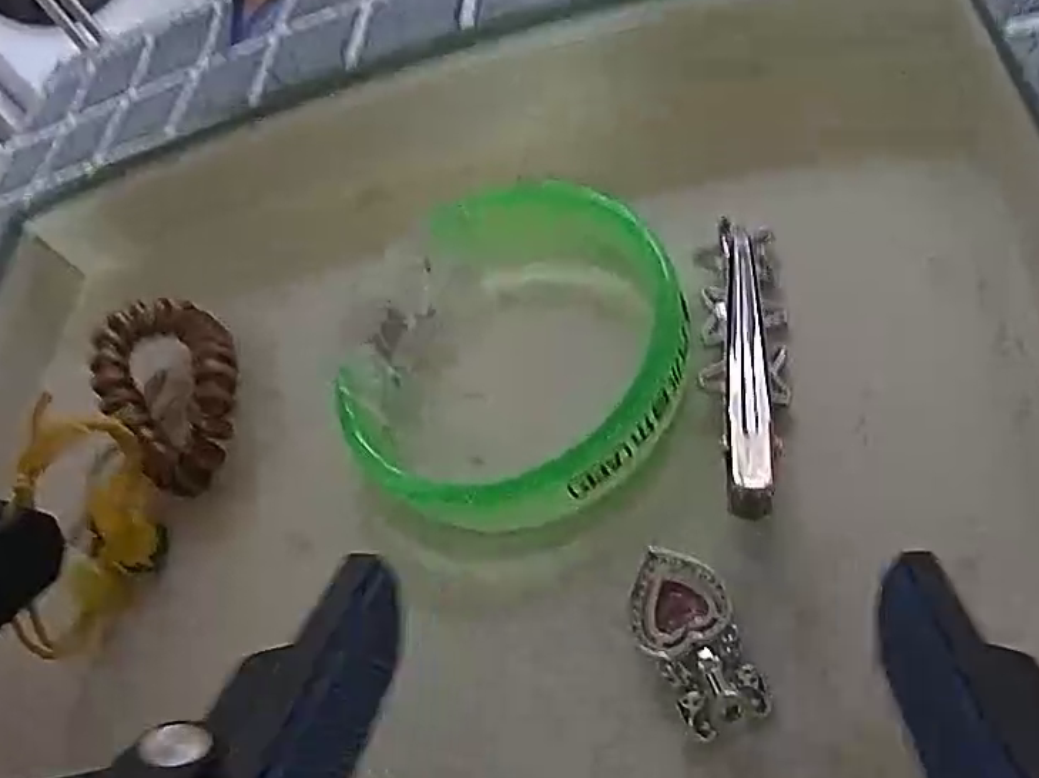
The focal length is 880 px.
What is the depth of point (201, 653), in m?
0.168
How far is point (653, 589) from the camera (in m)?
0.149
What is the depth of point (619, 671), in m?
0.144
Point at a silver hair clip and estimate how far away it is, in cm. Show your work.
Position in the image: (677, 606)
Opposite edges: (650, 656), (733, 621)
Size in pixels = √((733 - 650)² + (656 - 621)²) = 90 px
True size ≈ 1.5 cm
Distance = focal length · true size / size in pixels = 880 · 1.5 / 90 = 14.7 cm
